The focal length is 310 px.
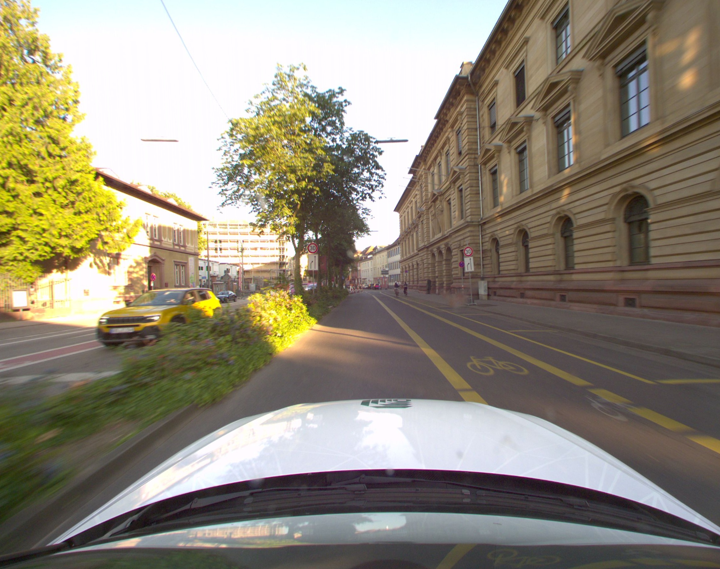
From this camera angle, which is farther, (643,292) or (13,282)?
(13,282)

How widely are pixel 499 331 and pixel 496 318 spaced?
3.42m

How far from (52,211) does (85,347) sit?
13.7 m

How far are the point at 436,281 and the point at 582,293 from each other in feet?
75.1

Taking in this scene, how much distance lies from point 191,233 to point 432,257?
28880 millimetres

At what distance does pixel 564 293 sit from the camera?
13.5 meters

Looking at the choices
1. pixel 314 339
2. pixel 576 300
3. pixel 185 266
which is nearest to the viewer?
pixel 314 339

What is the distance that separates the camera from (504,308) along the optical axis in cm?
1523

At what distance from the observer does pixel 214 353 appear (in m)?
4.90

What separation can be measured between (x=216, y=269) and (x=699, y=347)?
51.7 metres

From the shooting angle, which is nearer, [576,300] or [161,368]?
[161,368]

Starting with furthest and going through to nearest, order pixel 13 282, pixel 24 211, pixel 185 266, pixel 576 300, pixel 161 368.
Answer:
pixel 185 266
pixel 13 282
pixel 24 211
pixel 576 300
pixel 161 368

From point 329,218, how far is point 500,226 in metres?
11.2

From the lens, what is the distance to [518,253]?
57.9 ft

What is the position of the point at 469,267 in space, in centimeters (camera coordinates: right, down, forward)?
(689, -103, 1859)

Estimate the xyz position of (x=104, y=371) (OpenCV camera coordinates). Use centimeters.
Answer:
(-345, 117, 445)

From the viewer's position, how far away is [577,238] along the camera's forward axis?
1260cm

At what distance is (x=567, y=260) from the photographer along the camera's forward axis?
1402 centimetres

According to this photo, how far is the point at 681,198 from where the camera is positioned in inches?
328

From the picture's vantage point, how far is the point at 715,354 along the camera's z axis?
5195 millimetres

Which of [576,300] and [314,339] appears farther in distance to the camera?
[576,300]

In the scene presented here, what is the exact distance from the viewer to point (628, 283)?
10227 mm

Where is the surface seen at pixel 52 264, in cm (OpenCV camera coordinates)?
(-2117, -139, 2293)
